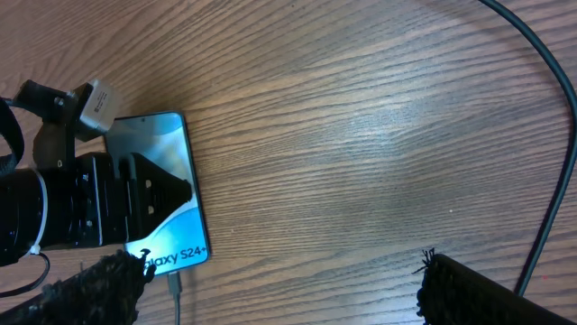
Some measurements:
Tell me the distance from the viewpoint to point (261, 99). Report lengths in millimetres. 272 millimetres
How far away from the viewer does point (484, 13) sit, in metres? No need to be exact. 0.21 metres
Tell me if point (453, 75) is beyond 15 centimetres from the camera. yes
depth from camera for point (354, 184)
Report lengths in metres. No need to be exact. 0.25 metres
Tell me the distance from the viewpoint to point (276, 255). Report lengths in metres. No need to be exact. 0.28 metres
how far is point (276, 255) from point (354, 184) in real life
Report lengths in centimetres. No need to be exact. 10 centimetres
